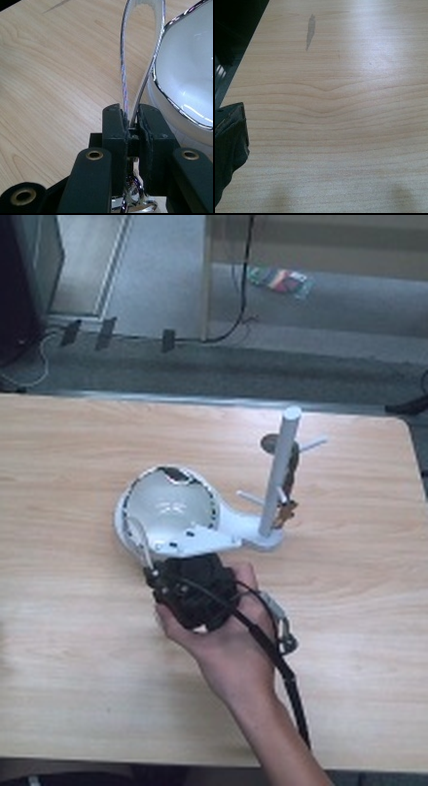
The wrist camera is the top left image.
camera to the surface at <112, 149> distance pls
Use centimeters. Tell me briefly. Around 7.8 centimeters.
For this image, determine the depth of the surface at <87, 33>. Use centimeters. Answer in a sentence. It's about 33.5 centimeters away.
How far from the surface at <87, 146> is the surface at <87, 33>, in centimeters? Tell me briefly. Best guess: 19.1 centimeters.
Range to the surface at <51, 11>, in centimeters? Tell me briefly. Around 38.0 centimeters.
